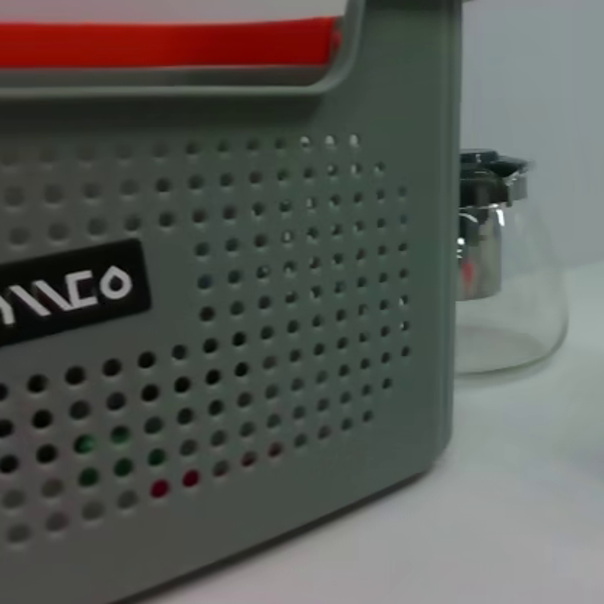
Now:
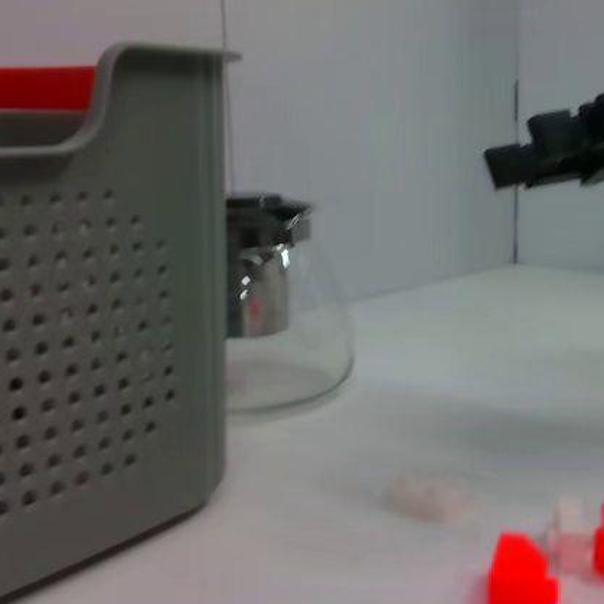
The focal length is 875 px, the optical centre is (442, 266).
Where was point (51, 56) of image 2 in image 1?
[271, 13]
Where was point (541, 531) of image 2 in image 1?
out of view
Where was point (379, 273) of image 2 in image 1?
[578, 239]
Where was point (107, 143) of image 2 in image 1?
[355, 85]
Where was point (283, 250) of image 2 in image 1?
[498, 209]
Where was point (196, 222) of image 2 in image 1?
[435, 172]
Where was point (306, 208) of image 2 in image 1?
[524, 165]
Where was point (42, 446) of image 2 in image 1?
[288, 396]
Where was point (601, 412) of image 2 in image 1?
out of view
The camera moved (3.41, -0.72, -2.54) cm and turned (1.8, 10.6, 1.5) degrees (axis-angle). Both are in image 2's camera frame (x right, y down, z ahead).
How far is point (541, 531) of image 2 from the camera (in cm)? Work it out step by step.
In image 1: out of view, so can't triangulate
Depth ≈ 36.6 cm
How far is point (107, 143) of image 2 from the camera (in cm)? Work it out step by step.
In image 1: (355, 85)
Lens distortion: small
Without the rotation = (355, 85) rotated by (-1.8, -10.6, -1.5) degrees = (183, 112)
Disparity in x = 183 − 107 = 76 px
Pixels from centre = 183 − 442 = -259 px
Depth = (focal length × move right − pixels from centre × move ahead) ÷ disparity = (875 × 3.41 − (-259) × (-2.54)) ÷ 76 = (2983.75 − 657.86) ÷ 76 = 2325.89 ÷ 76 = 30.6 cm
